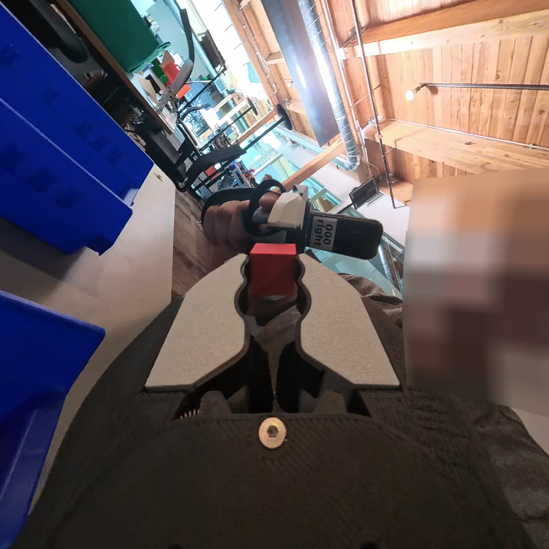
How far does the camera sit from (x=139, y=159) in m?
0.393

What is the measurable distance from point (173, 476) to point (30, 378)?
0.487 ft

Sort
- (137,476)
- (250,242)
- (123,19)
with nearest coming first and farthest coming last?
(137,476), (250,242), (123,19)

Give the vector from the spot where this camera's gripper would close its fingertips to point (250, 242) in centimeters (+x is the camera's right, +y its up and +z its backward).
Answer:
(-2.4, 2.4, -9.7)

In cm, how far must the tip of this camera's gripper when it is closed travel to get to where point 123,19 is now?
199.5

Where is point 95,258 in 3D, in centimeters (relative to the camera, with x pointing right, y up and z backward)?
(-23.5, 2.1, -30.1)

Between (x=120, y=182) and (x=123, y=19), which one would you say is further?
(x=123, y=19)

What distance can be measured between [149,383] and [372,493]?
5.7cm

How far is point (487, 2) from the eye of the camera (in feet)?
6.380

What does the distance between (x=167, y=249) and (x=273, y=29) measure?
14.686 ft

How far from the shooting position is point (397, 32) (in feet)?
8.477

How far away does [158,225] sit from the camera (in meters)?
0.510

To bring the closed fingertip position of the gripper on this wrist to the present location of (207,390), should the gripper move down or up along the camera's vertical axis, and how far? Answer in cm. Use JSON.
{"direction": "down", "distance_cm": 4.2}

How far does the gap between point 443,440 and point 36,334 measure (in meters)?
0.175

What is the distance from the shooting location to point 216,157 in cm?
196.5

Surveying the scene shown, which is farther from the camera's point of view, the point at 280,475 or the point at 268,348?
the point at 268,348

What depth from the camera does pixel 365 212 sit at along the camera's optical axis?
4.481 metres

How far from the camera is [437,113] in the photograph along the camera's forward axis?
299.9 centimetres

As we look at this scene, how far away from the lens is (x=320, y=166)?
4296mm

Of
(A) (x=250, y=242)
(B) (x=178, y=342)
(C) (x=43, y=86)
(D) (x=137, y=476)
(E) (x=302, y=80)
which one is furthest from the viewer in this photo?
(E) (x=302, y=80)

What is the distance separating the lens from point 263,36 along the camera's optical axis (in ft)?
16.234

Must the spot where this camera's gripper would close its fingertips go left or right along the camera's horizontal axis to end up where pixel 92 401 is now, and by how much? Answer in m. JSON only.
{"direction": "left", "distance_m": 0.046}

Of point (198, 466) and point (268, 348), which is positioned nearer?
point (198, 466)

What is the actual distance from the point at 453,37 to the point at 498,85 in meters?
0.665

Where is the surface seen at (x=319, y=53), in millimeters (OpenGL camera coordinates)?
(602, 2971, -3098)

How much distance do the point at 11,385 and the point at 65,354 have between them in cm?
2.9

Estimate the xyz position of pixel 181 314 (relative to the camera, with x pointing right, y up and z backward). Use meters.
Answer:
(-0.035, -0.015, -0.086)
